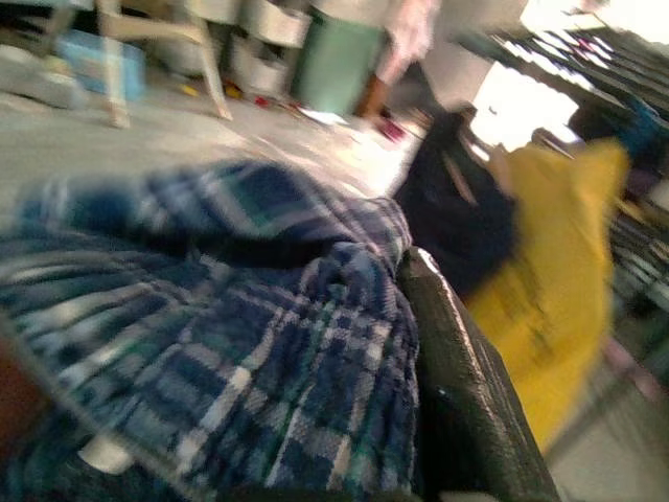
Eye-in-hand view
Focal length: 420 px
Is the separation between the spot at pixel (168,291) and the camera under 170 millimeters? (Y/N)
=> Y
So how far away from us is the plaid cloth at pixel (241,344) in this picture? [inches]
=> Roughly 2.5 inches from the viewpoint.
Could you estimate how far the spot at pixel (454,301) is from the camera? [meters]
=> Depth: 0.074 meters.
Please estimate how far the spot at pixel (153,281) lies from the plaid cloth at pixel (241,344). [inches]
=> They're about 1.0 inches apart.
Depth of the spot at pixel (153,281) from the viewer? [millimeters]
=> The depth is 80 millimeters.
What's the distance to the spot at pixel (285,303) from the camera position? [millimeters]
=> The spot at pixel (285,303) sits about 69 millimeters away.
